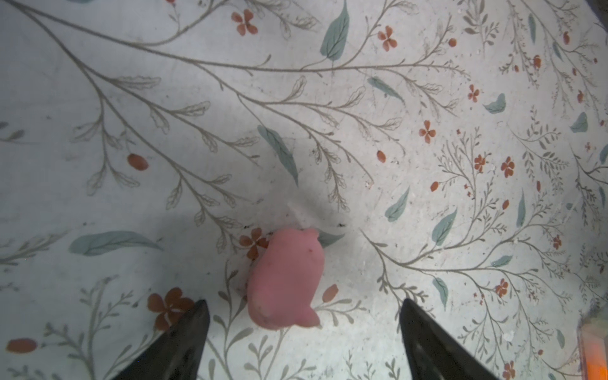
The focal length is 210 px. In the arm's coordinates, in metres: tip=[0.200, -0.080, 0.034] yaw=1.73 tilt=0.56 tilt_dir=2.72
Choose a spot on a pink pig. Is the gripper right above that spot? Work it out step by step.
Pink pig: at (288, 271)
Going straight down, the gripper lands at: (302, 313)
Offset right in the picture ~ -0.006 m
Offset up in the picture ~ 0.018 m
Picture right, in the arm's axes = (cos(yaw), sin(yaw)) = (cos(1.73), sin(1.73)) = (-0.159, 0.987)
Picture up, in the arm's axes = (-sin(yaw), cos(yaw)) = (-0.987, -0.159)
Move = offset right * picture right + offset up * picture up = -0.006 * (-0.159, 0.987) + 0.018 * (-0.987, -0.159) = (-0.017, -0.009) m
Goal = tip + move = (0.200, -0.080) + (-0.017, -0.009) = (0.183, -0.089) m
Length of the move = sqrt((-0.017)**2 + (-0.009)**2) = 0.019 m
Lined up (within 0.02 m)? 0.019 < 0.02, so yes
